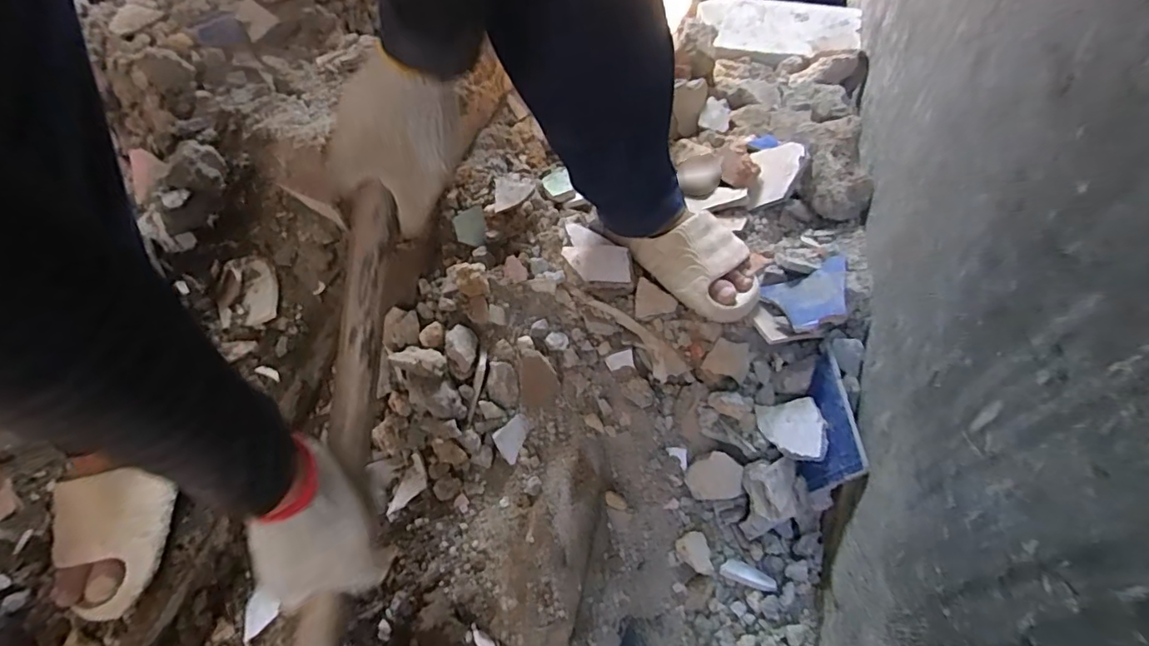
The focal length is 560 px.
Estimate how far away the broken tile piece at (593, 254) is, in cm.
77.8
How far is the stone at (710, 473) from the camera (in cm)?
75.3
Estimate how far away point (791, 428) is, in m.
0.676
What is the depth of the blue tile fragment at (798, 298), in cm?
72.7
